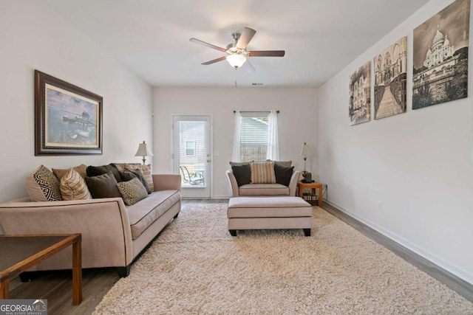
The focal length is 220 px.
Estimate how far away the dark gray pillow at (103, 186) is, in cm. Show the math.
Opposite edges: (85, 183), (117, 183)
Actual span: about 34.8 cm
Span in the image = 117 - 85 = 32 px
Depth = focal length * actual span / span in the image = 220 * 34.8 / 32 = 239.2 cm
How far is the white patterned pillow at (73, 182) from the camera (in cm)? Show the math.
Opposite edges: (73, 168), (73, 200)
Actual span: about 30.5 cm
Span in the image = 200 - 168 = 32 px
Depth = focal length * actual span / span in the image = 220 * 30.5 / 32 = 209.7 cm
